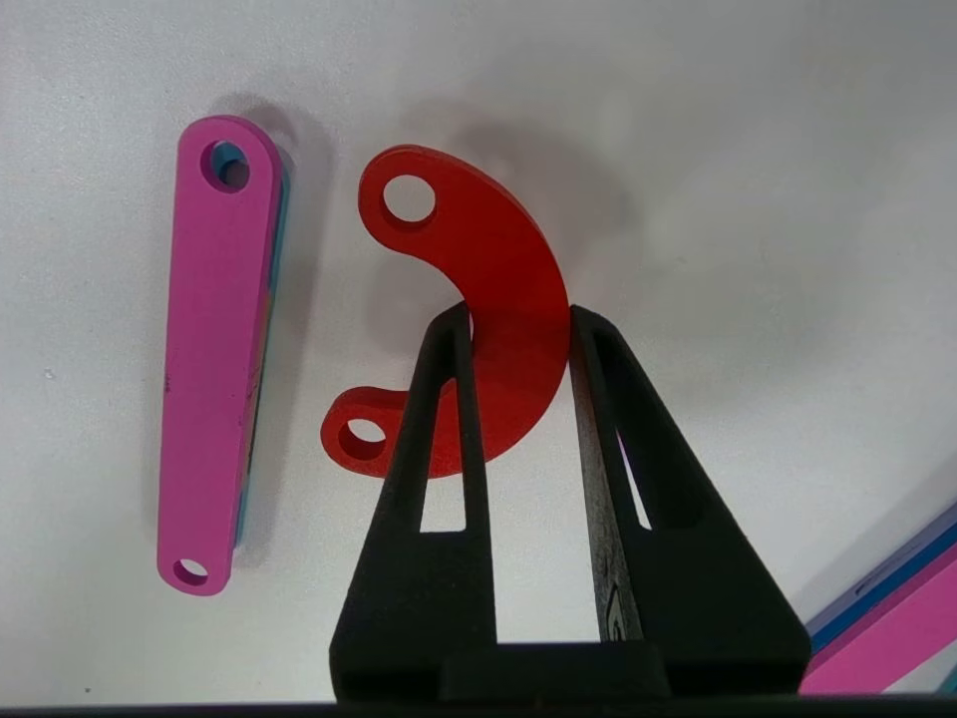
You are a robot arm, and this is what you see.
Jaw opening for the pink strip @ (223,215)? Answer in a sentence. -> My estimate is 2.1 centimeters.
